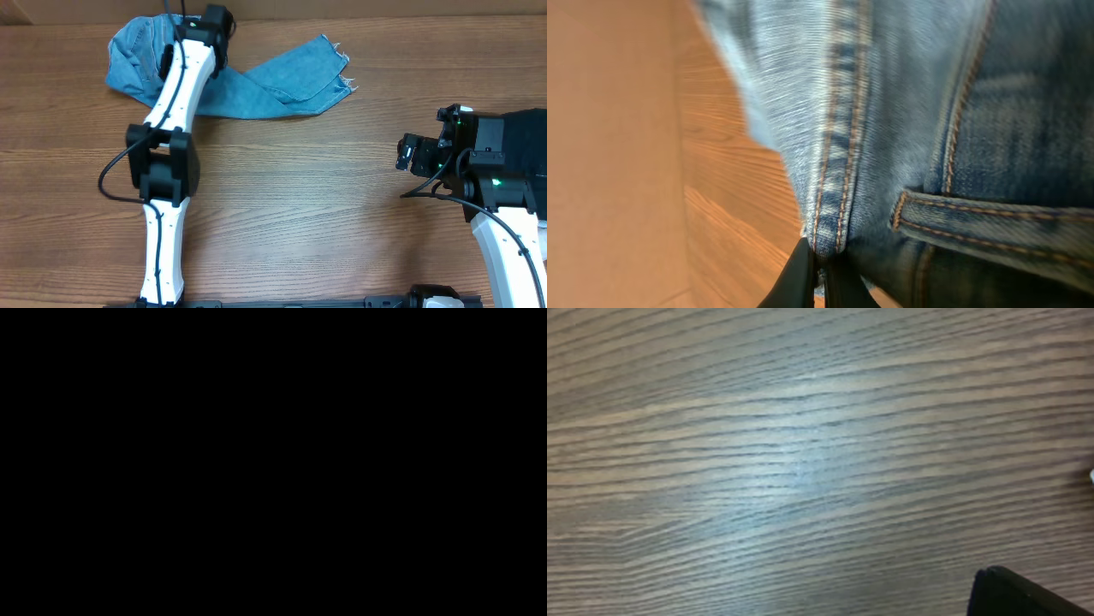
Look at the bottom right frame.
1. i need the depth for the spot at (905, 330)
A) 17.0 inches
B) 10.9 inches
B
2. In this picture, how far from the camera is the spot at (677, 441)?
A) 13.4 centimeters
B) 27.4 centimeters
B
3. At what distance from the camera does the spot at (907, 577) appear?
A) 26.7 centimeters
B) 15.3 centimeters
A
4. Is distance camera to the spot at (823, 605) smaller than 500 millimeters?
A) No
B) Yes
B
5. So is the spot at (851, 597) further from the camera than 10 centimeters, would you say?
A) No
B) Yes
B
